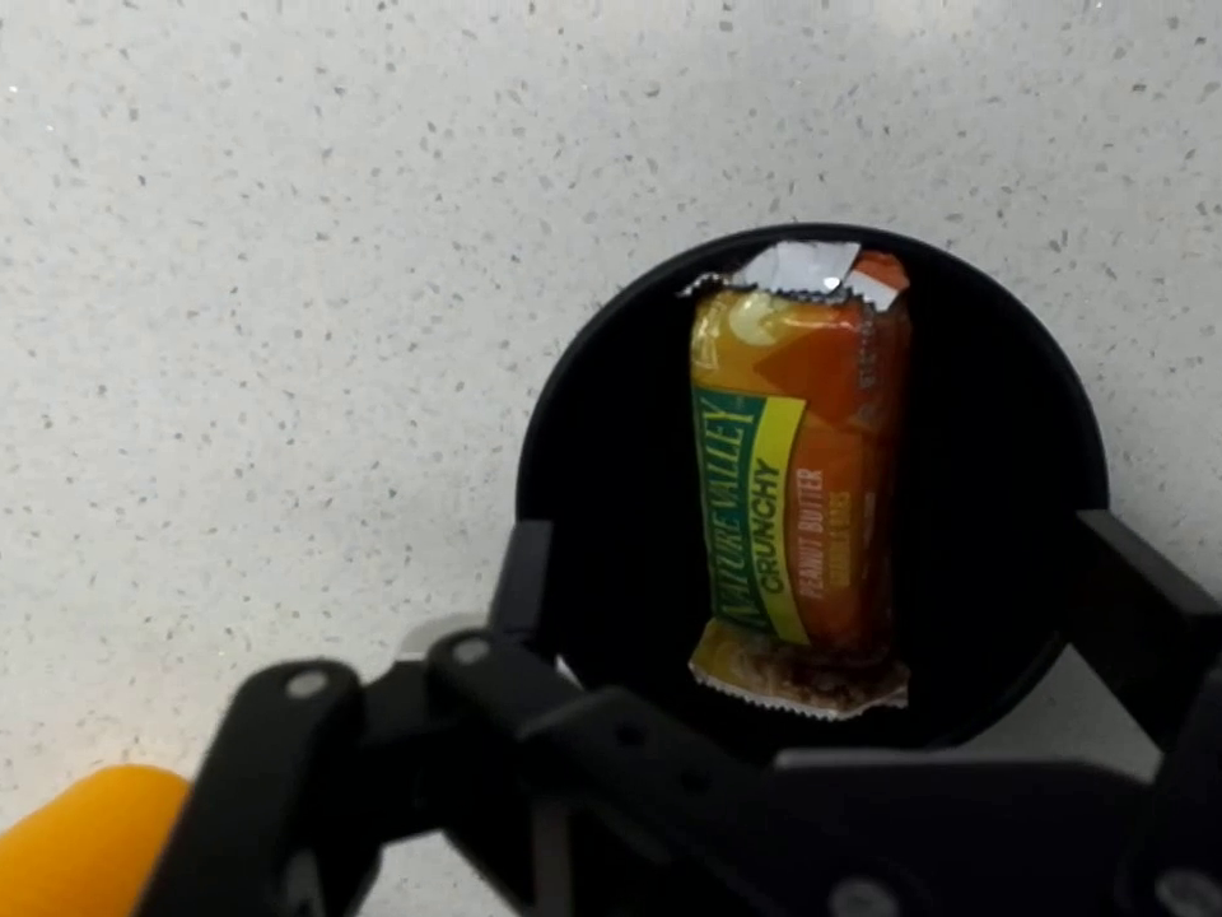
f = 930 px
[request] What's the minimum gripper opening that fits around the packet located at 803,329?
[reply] 3.9 centimetres
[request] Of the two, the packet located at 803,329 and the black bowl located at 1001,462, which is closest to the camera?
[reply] the packet
